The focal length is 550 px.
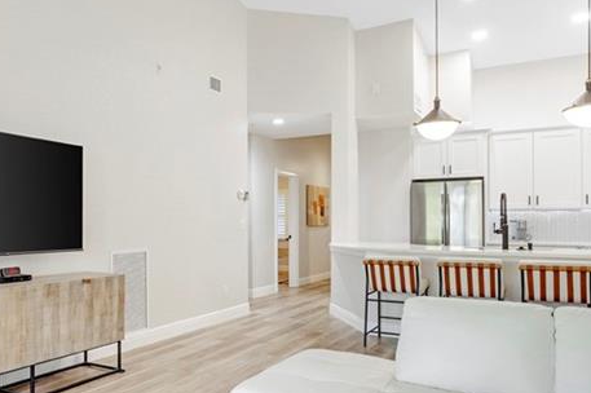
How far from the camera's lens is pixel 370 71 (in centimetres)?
739

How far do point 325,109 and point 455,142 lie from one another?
2303 mm

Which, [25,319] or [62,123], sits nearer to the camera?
[25,319]

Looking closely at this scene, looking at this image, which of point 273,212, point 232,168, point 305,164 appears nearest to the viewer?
point 232,168

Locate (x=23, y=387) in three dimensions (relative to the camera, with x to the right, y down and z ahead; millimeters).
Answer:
(-1935, 1362, 3554)

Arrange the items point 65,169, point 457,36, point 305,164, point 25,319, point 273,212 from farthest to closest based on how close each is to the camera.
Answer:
point 305,164 > point 273,212 > point 457,36 > point 65,169 > point 25,319

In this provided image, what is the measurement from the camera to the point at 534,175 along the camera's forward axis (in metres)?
8.51

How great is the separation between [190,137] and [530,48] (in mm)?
5061

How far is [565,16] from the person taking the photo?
7296 mm

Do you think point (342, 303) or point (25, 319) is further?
point (342, 303)

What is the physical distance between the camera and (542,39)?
806 centimetres

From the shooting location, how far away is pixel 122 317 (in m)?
4.15

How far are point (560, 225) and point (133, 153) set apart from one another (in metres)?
6.22

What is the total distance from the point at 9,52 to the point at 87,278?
5.67 ft

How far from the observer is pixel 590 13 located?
722cm

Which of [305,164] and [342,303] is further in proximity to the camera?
[305,164]

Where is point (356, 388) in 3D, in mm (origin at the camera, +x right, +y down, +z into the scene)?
(245, 878, 2595)

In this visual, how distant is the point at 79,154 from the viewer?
4032mm

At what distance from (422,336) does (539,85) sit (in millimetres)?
7008

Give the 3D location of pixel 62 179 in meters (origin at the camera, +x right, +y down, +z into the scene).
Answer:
(-1.76, -0.13, 3.87)

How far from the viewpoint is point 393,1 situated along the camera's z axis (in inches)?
266

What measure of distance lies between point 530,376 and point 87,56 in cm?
378

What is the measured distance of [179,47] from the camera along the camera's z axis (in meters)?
5.63
